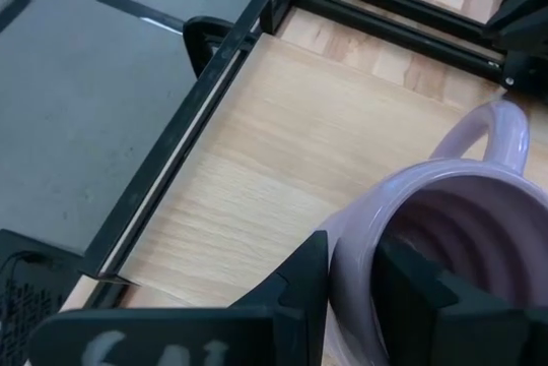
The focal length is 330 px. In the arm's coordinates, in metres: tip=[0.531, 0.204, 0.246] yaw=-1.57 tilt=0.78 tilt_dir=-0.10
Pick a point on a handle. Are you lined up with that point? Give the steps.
Handle: pixel (500, 128)
Spot straight below the gripper: (346, 243)
Offset right in the image ≈ 0.055 m
Offset up in the image ≈ 0.039 m
Image right, in the arm's axes = (cos(yaw), sin(yaw)) = (cos(-1.57), sin(-1.57)) = (0.001, -1.000)
Image up, in the arm's axes = (-sin(yaw), cos(yaw)) = (1.000, 0.001)
Move = offset right × image right + offset up × image up = 0.055 × (0.001, -1.000) + 0.039 × (1.000, 0.001) = (0.039, -0.055) m
New position = tip + move = (0.531, 0.204) + (0.039, -0.055) = (0.570, 0.149) m
Length of the move = √(0.039² + (-0.055)²) = 0.067 m
Lined up (within 0.02 m)? 0.067 ≥ 0.02, so no
